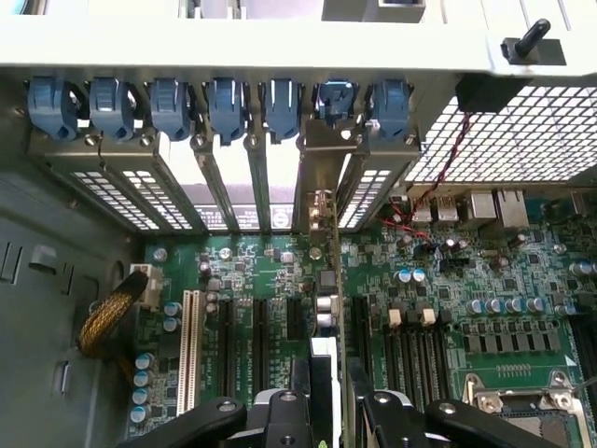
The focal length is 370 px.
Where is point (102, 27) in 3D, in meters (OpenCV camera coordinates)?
(-0.055, -0.057, 0.102)

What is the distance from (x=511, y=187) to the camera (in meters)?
0.228

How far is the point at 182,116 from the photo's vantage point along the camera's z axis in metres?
0.130

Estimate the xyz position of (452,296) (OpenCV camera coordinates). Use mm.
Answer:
(101, 44, 238)

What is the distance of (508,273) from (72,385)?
26.1 cm

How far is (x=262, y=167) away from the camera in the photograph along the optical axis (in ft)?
0.504

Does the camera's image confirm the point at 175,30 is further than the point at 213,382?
No

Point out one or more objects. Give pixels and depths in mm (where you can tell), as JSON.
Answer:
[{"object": "metal bracket", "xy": [317, 186], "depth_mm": 174}, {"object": "silver CPU socket", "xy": [522, 402], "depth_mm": 219}, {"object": "gpu", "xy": [325, 359]}]

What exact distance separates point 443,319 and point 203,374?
14.5 centimetres

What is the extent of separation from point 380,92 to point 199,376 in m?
0.181

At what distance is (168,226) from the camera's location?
0.733 ft

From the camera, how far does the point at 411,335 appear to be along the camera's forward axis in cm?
22.5

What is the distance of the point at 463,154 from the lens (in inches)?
7.42

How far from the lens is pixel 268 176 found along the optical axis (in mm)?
165

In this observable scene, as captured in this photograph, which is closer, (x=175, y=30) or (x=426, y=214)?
(x=175, y=30)

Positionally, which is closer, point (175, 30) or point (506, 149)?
point (175, 30)

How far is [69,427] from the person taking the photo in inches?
6.45

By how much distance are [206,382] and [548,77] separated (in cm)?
21.5
